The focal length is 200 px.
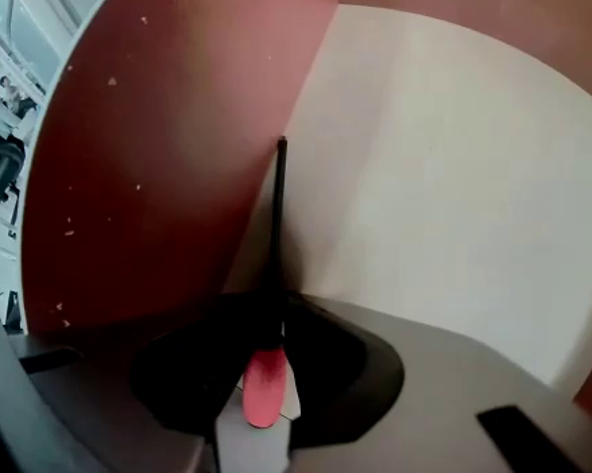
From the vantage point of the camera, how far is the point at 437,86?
0.268 ft

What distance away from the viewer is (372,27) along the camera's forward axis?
0.08 m

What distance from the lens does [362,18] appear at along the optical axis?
84mm

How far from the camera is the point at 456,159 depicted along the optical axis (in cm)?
8.4

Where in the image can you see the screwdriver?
(277, 241)

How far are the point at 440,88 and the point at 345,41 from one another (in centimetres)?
6.2

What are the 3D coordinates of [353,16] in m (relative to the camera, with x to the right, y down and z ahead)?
(0.043, -0.139, 0.085)

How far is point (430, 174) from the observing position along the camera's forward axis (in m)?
0.09

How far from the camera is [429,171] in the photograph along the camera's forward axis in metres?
0.09

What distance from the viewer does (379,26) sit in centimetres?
8.3

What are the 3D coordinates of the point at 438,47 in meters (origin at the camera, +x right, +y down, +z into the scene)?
(0.090, -0.106, 0.077)

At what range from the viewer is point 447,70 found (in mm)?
79
